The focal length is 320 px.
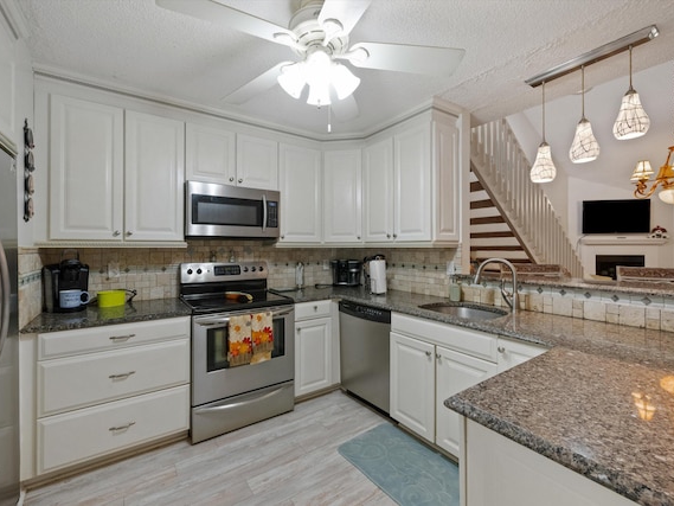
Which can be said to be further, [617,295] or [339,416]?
[339,416]

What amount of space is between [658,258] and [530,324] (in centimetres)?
679

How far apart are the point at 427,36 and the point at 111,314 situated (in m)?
2.35

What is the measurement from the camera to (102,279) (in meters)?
2.27

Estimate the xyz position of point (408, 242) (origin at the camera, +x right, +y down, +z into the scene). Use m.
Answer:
(0.56, -0.08, 2.58)

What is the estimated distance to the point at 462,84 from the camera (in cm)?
218

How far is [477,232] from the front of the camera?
176 inches

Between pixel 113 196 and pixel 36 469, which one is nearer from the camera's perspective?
pixel 36 469

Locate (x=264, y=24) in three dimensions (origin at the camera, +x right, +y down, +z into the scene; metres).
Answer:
(-0.27, -0.85, 1.18)

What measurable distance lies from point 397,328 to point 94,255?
7.28 ft

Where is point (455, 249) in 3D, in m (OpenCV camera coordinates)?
(0.94, -0.03, 2.61)

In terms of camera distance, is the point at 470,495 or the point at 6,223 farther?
the point at 6,223

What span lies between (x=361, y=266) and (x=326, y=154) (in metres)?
1.15

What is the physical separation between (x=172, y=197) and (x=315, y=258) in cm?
152

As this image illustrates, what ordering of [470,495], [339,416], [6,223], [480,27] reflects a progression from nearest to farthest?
[470,495]
[6,223]
[480,27]
[339,416]

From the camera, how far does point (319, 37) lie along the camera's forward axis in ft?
4.36

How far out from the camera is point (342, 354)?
273cm

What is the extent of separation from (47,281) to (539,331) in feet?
9.21

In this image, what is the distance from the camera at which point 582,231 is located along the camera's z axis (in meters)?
6.65

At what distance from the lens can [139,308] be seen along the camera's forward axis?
209 cm

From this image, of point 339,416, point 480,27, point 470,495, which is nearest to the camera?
point 470,495

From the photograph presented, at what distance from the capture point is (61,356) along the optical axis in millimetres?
1654

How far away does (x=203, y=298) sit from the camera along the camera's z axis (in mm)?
2545
